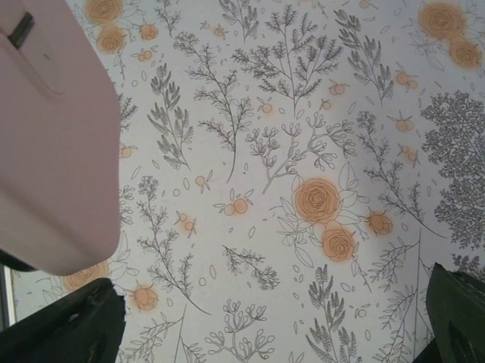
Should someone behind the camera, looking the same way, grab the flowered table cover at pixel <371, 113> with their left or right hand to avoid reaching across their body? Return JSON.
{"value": "right"}

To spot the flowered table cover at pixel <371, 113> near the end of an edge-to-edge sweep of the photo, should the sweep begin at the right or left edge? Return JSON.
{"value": "left"}

